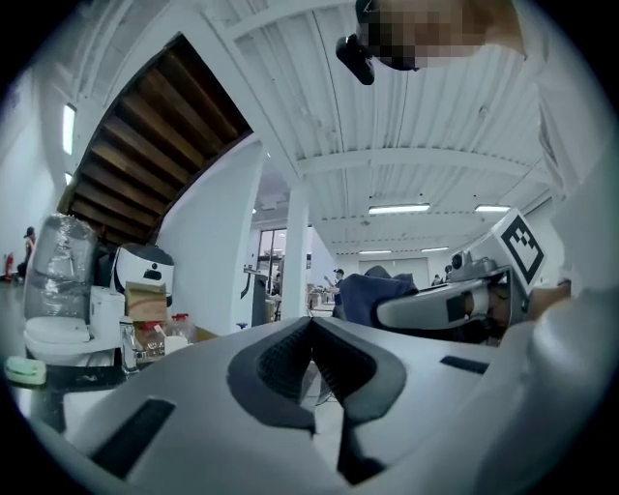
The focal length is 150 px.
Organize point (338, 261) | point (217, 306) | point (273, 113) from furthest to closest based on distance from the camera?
point (338, 261)
point (273, 113)
point (217, 306)

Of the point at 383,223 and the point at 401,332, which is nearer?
the point at 401,332

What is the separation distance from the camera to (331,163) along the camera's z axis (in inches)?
70.54

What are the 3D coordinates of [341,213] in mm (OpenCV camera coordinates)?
(763, -779, 3360)

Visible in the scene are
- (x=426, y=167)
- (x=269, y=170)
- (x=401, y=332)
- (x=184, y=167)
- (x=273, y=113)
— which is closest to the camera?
(x=401, y=332)

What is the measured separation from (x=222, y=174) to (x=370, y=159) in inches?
72.10

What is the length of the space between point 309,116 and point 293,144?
1.425ft

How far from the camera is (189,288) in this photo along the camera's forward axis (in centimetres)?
110.2

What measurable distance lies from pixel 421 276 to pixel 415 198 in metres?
2.660

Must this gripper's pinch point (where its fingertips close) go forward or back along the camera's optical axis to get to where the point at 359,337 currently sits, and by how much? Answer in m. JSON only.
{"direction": "back", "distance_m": 0.039}

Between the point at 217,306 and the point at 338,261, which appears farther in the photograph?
the point at 338,261

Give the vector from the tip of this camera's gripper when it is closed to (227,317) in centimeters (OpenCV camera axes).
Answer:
(-59.9, 46.6, 80.8)

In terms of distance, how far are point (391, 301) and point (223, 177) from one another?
1887 millimetres

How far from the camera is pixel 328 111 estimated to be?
1.245m

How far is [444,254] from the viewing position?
374.6 cm

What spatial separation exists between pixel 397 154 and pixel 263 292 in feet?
8.136

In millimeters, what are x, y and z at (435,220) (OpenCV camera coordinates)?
(3400, -681, 3203)

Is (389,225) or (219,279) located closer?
(219,279)

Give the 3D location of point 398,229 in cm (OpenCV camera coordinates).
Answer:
(258.3, -47.8, 383.6)

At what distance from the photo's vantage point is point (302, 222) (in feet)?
6.436

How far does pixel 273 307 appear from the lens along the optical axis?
1.907 meters

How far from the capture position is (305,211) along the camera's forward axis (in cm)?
206.3

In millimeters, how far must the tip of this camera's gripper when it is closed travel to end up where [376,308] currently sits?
62

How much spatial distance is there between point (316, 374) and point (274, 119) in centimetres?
193.4

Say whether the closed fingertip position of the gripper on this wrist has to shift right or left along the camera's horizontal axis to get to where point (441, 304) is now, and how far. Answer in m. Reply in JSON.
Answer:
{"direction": "right", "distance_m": 0.100}

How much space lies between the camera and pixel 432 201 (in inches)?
100.62

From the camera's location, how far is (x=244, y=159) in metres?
1.447
